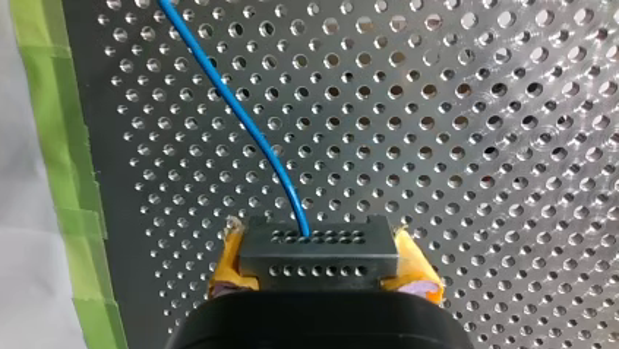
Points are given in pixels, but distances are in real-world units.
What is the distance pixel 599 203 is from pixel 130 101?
0.320 meters

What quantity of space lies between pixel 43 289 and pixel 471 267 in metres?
0.372

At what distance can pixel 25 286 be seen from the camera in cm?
40.5

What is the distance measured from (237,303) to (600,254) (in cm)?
29.6

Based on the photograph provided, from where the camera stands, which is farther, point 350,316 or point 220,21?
point 220,21

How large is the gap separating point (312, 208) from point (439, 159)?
9.5cm

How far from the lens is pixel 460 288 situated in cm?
32.3

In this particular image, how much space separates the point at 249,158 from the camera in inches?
12.30

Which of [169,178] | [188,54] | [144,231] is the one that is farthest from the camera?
[144,231]

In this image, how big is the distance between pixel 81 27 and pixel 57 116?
71mm

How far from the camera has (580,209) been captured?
11.28 inches

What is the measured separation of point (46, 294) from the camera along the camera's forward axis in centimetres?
40.2

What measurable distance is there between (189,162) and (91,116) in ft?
0.255

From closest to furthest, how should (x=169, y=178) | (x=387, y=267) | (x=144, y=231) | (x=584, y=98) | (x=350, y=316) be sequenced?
(x=350, y=316), (x=387, y=267), (x=584, y=98), (x=169, y=178), (x=144, y=231)

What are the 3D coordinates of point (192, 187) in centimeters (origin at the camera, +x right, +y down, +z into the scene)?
(-8.9, 1.0, 33.4)

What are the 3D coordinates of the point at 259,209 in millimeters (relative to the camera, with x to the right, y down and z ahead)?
(-37, 26, 327)

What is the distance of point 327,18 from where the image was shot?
0.881ft

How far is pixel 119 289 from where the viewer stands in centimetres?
38.2

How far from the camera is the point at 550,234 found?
11.64 inches

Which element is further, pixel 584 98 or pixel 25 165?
pixel 25 165

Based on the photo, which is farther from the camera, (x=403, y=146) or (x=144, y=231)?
(x=144, y=231)

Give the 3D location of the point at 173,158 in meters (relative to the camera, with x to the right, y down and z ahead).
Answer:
(-0.099, -0.012, 0.323)

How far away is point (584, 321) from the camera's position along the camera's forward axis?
316 millimetres
